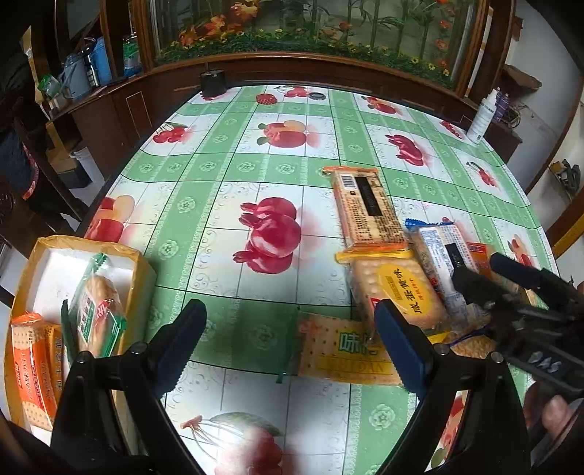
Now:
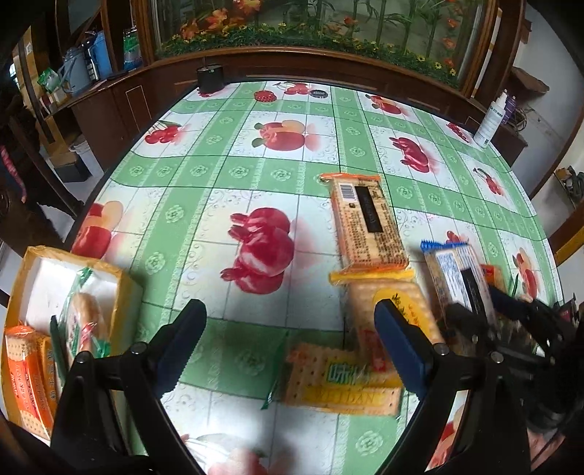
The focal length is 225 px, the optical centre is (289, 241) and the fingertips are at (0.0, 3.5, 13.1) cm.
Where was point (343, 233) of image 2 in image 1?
[345, 217]
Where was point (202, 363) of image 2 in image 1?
[215, 341]
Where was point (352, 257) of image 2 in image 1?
[355, 237]
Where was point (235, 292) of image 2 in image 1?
[247, 273]
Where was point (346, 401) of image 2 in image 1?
[357, 370]
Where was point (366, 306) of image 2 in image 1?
[371, 279]
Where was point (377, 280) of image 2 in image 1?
[379, 258]
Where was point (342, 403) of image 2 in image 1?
[354, 371]
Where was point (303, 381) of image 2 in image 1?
[315, 351]
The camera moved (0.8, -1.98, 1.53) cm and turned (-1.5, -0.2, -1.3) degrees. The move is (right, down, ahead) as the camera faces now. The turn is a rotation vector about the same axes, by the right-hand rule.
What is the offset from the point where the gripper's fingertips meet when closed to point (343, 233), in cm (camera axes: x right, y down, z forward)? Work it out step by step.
In image 1: (345, 217)
Lens distortion: small
Corrected for the turn = (345, 217) rotated by (1.5, 0.2, 1.3) degrees = (347, 212)
Disparity in y = 212 − 233 = -21 px
Pixels from centre = 212 − 241 = -29 px
Depth = (focal length × move down − pixels from centre × move ahead) ÷ disparity = (225 × (-1.98) − (-29) × 1.53) ÷ (-21) = (-445.5 − (-44.37)) ÷ (-21) = -401.13 ÷ (-21) = 19.1 cm
Right of the camera = (x − centre x) × depth ÷ focal length = (343 − 289) × 19.1 ÷ 225 = 4.6 cm
Down from the camera = (y − centre y) × depth ÷ focal length = (233 − 241) × 19.1 ÷ 225 = -0.7 cm
From the fingertips = (right, down, depth) − fingertips = (4.6, -0.7, 19.1) − (0.0, 3.5, 13.1) = (4.6, -4.2, 6.0) cm
Would the fingertips close on that exact spot? no
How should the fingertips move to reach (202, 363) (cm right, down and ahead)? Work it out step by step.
In image 1: (215, 341)
Lens distortion: too large to triangulate
Estimated depth ≈ 14.3 cm
Right of the camera ≈ -6.6 cm
Down from the camera ≈ 9.2 cm
From the fingertips = (right, down, depth) − fingertips = (-6.6, 9.2, 14.3) − (0.0, 3.5, 13.1) = (-6.6, 5.7, 1.2) cm
Would the fingertips close on that exact spot? no
